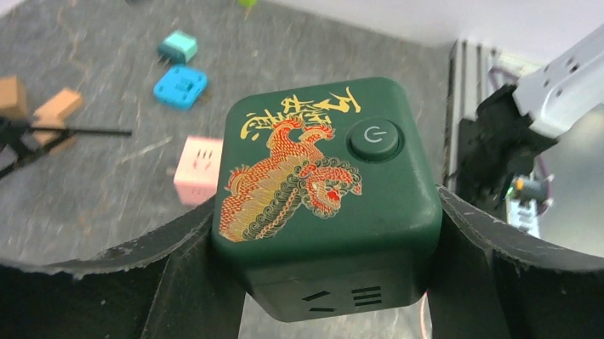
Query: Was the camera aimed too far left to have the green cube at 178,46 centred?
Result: No.
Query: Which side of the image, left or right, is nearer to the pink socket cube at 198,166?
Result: Left.
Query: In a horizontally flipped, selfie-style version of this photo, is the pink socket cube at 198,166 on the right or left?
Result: Right.
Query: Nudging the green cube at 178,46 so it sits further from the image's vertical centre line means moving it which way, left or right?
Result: Left.
